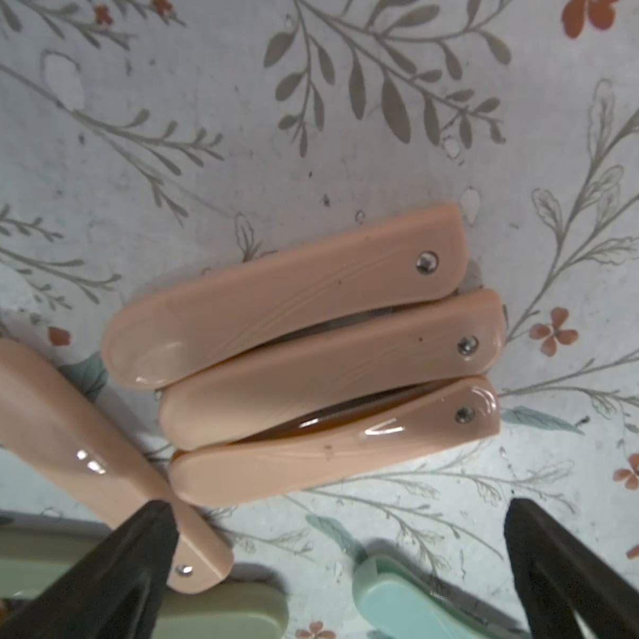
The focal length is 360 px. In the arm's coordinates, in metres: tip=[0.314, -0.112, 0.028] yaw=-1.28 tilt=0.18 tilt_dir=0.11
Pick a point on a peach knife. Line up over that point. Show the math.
Peach knife: pixel (2, 384)
Spot straight below the gripper: (348, 478)
Offset right in the image ~ -0.091 m
Offset up in the image ~ 0.033 m
Image right, in the arm's axes = (cos(yaw), sin(yaw)) = (cos(-1.28), sin(-1.28)) = (0.287, -0.958)
Image up, in the arm's axes = (-sin(yaw), cos(yaw)) = (0.958, 0.287)
Move = offset right * image right + offset up * image up = -0.091 * (0.287, -0.958) + 0.033 * (0.958, 0.287) = (0.005, 0.097) m
Target = tip + move = (0.314, -0.112) + (0.005, 0.097) = (0.319, -0.015) m
Distance to move = sqrt(0.005**2 + 0.097**2) = 0.097 m
Lined up before the move (within 0.02 m)? 0.097 >= 0.02, so no
